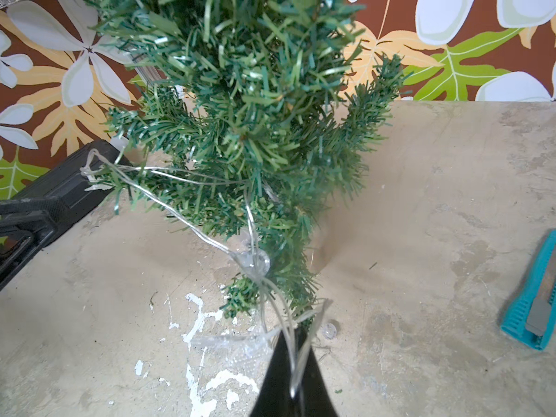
Is the tree positioned less than 60 mm from the arm's fingertips? (yes/no)
Answer: no
